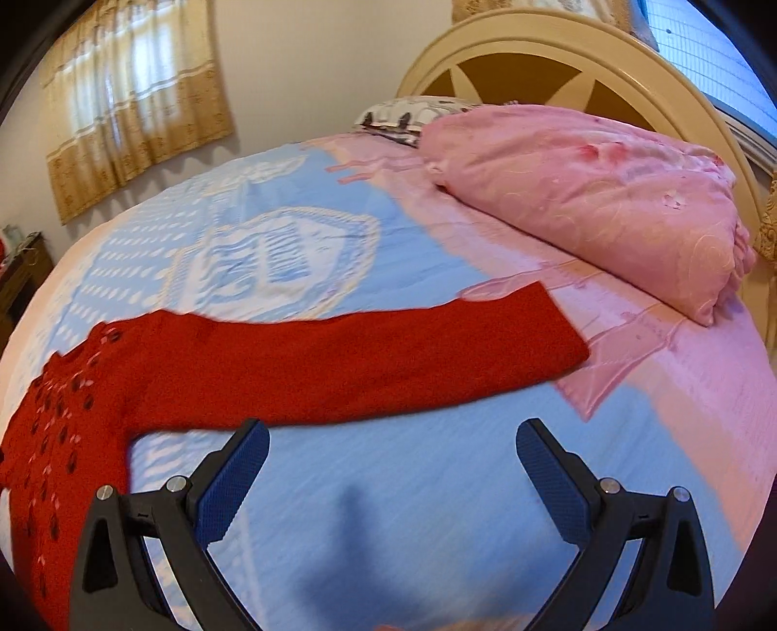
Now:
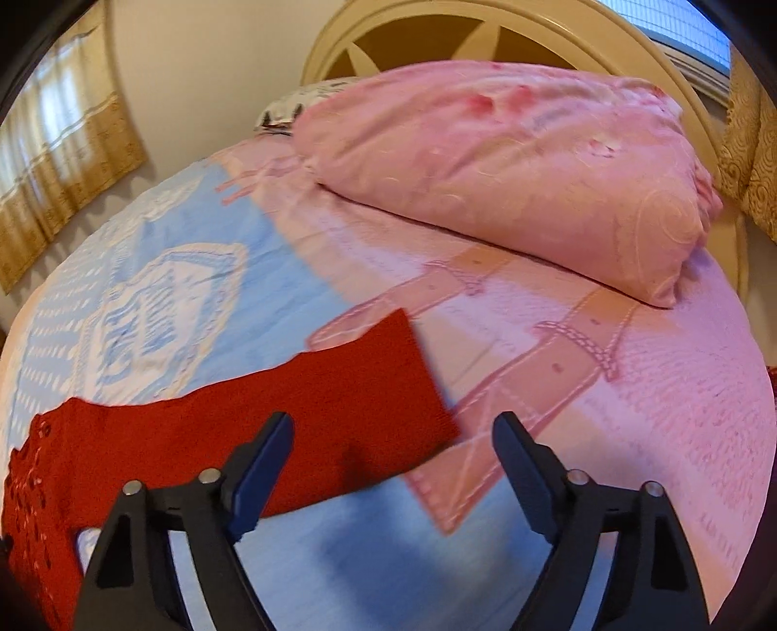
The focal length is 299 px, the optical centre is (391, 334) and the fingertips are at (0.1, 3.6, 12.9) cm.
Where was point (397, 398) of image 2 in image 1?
[543, 335]
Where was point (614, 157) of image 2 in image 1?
[680, 209]
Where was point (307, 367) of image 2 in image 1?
[464, 310]
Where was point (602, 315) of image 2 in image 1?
[663, 317]
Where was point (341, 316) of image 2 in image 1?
[482, 283]
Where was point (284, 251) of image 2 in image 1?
[417, 230]
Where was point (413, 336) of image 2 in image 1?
[552, 301]
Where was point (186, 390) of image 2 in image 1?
[330, 314]
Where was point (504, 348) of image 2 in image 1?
[605, 321]
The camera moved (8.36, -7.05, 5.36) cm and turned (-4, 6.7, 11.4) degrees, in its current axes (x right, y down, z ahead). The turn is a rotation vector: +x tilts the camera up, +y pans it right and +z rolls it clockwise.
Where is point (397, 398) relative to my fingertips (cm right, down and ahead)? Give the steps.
Match in image 1: (543, 335)
Lens distortion: small
With the camera's turn undone = (543, 335) rotated by (4, -6.7, -11.4) degrees = (498, 289)
Shift in y = 289 - 398 = -109 px
Pixels from centre = 289 - 334 = -45 px
Depth = (focal length · move down - pixels from centre · move ahead) / shift = (299 · (-7.05) - (-45) · 5.36) / (-109) = (-2107.95 - (-241.2)) / (-109) = -1866.75 / (-109) = 17.1 cm
Right of the camera = (x - centre x) · depth / focal length = (397 - 391) · 17.1 / 299 = 0.3 cm
Down from the camera = (y - centre y) · depth / focal length = (398 - 334) · 17.1 / 299 = 3.7 cm
From the fingertips = (right, down, depth) - fingertips = (0.3, 3.7, 17.1) - (0.1, 3.6, 12.9) = (0.2, 0.1, 4.2) cm
Between the fingers? no
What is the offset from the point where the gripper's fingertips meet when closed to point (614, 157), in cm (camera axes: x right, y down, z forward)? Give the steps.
Match in image 1: (680, 209)
Lens distortion: too large to triangulate
Estimated depth ≈ 16.1 cm
Right of the camera ≈ 18.3 cm
Down from the camera ≈ -14.6 cm
From the fingertips = (right, down, depth) - fingertips = (18.3, -14.6, 16.1) - (0.1, 3.6, 12.9) = (18.2, -18.2, 3.2) cm
Between the fingers? no
